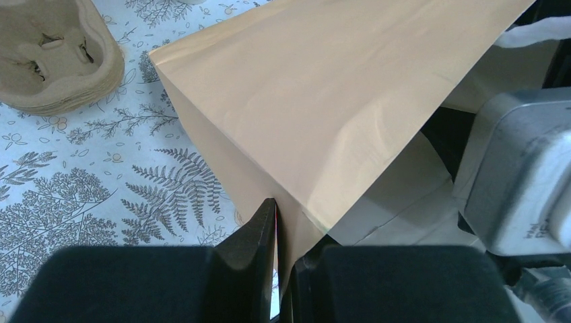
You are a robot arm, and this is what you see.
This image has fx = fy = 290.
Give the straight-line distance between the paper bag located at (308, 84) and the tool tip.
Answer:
about 7.0cm
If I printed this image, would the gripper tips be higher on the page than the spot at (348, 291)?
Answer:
yes
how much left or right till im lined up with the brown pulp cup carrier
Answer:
left 21.9cm
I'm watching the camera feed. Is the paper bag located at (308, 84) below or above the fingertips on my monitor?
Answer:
above
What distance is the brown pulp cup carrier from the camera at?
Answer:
about 28.2cm
